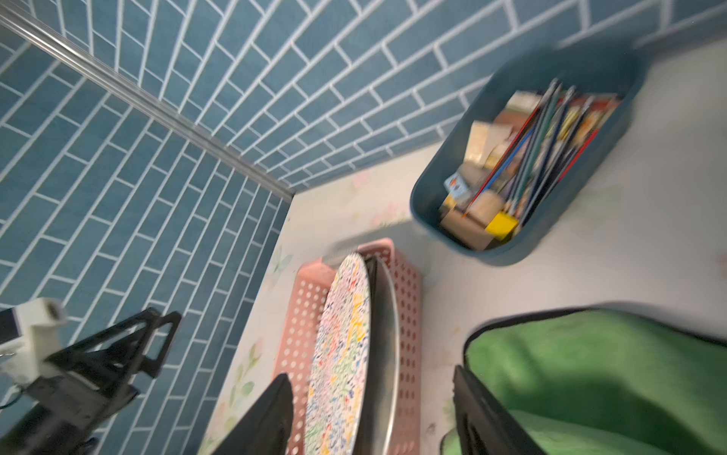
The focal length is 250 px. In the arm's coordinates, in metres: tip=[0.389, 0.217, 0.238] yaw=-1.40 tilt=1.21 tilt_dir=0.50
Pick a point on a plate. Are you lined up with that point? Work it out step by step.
Plate: at (339, 364)
Spot straight below the gripper: (527, 413)
Error right in the image ≈ -0.173 m
Error up in the image ≈ 0.047 m
Image right, in the arm's axes = (cos(yaw), sin(yaw)) = (cos(-1.40), sin(-1.40)) = (0.170, -0.985)
Image up, in the arm's axes = (-sin(yaw), cos(yaw)) = (0.985, 0.170)
Move = error right × image right + error up × image up = -0.173 × (0.170, -0.985) + 0.047 × (0.985, 0.170) = (0.017, 0.178) m
Target = tip + move = (0.389, 0.217) + (0.017, 0.178) = (0.406, 0.395) m
Distance to move = √(0.017² + 0.178²) = 0.179 m
Lined up (within 0.02 m)? 0.179 ≥ 0.02, so no
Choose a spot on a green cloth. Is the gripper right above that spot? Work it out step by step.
Green cloth: at (604, 383)
Spot straight below the gripper: (527, 413)
Error right in the image ≈ 0.064 m
Error up in the image ≈ 0.016 m
Image right, in the arm's axes = (cos(yaw), sin(yaw)) = (cos(-1.40), sin(-1.40)) = (0.170, -0.985)
Image up, in the arm's axes = (-sin(yaw), cos(yaw)) = (0.985, 0.170)
Move = error right × image right + error up × image up = 0.064 × (0.170, -0.985) + 0.016 × (0.985, 0.170) = (0.027, -0.060) m
Target = tip + move = (0.389, 0.217) + (0.027, -0.060) = (0.416, 0.157) m
Distance to move = √(0.027² + (-0.060)²) = 0.066 m
Lined up (within 0.02 m)? 0.066 ≥ 0.02, so no
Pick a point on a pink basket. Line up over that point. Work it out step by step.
Pink basket: at (314, 278)
Spot straight below the gripper: (527, 413)
Error right in the image ≈ -0.279 m
Error up in the image ≈ 0.196 m
Image right, in the arm's axes = (cos(yaw), sin(yaw)) = (cos(-1.40), sin(-1.40)) = (0.170, -0.985)
Image up, in the arm's axes = (-sin(yaw), cos(yaw)) = (0.985, 0.170)
Move = error right × image right + error up × image up = -0.279 × (0.170, -0.985) + 0.196 × (0.985, 0.170) = (0.146, 0.308) m
Target = tip + move = (0.389, 0.217) + (0.146, 0.308) = (0.535, 0.525) m
Distance to move = √(0.146² + 0.308²) = 0.341 m
Lined up to begin with (within 0.02 m)? 0.341 ≥ 0.02, so no
